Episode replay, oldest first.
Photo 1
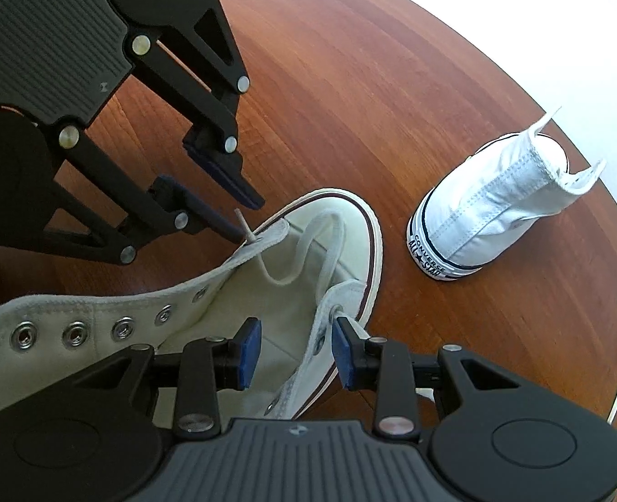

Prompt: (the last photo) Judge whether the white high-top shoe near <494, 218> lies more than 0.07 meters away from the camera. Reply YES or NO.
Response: YES

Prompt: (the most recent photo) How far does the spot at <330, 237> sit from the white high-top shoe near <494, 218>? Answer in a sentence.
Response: The 3D distance between the white high-top shoe near <494, 218> and the spot at <330, 237> comes to 0.097 meters.

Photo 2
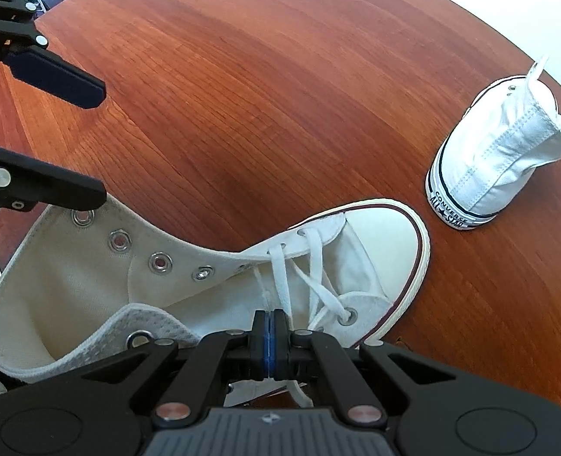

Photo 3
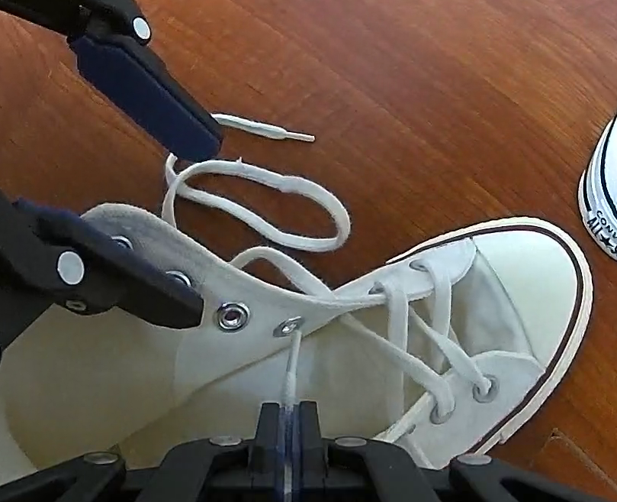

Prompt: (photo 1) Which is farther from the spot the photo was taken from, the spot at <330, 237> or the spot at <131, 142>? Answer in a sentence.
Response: When the spot at <330, 237> and the spot at <131, 142> are compared by camera distance, the farther is the spot at <131, 142>.

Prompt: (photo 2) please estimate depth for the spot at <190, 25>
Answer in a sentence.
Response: From where the picture was taken, the spot at <190, 25> is about 0.314 meters away.

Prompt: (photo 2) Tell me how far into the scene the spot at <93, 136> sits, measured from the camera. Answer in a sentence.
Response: From the look of it, the spot at <93, 136> is 0.254 meters from the camera.

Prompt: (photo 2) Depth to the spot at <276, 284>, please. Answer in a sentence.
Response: The spot at <276, 284> has a depth from the camera of 0.163 meters.

